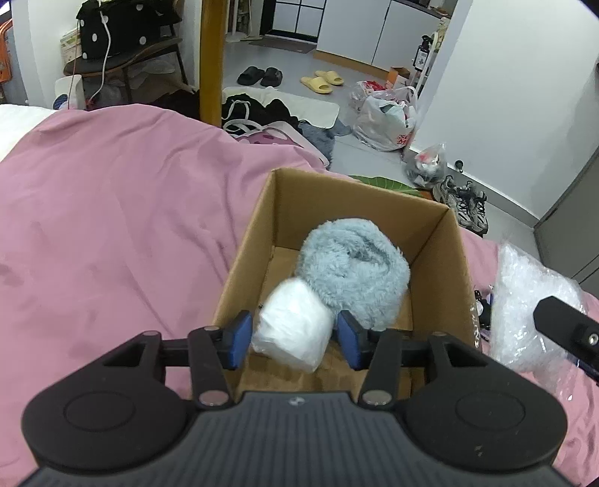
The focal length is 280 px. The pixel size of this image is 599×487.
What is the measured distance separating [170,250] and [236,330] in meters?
0.178

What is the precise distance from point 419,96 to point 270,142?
0.824 m

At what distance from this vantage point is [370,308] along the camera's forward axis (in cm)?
17.9

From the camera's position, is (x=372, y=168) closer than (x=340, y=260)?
No

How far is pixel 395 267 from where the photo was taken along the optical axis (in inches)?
7.41

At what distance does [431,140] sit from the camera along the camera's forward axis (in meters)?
1.091

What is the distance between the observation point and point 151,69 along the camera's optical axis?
1008 millimetres

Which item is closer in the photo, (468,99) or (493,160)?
(468,99)

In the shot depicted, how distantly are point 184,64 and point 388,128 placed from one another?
1.030 meters

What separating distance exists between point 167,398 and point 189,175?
0.969 feet

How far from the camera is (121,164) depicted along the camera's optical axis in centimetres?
30.2

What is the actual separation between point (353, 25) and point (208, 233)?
88.58 inches

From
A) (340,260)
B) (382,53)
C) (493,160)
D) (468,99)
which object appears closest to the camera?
(340,260)

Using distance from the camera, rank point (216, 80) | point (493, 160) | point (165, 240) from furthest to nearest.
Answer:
point (493, 160) → point (216, 80) → point (165, 240)

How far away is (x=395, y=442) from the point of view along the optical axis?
4.4 cm

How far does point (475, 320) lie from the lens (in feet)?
0.474

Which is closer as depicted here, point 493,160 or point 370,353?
point 370,353

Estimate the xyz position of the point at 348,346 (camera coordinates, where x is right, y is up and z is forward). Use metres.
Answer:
(0.023, -0.041, 0.114)

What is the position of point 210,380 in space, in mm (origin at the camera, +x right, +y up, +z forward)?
(-23, -35, 68)

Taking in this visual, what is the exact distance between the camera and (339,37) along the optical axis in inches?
67.85

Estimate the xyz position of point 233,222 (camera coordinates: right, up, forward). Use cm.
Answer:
(-6.5, 2.9, 28.5)

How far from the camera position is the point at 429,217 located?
21.3 cm

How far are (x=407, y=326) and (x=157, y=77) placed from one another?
144.0 centimetres
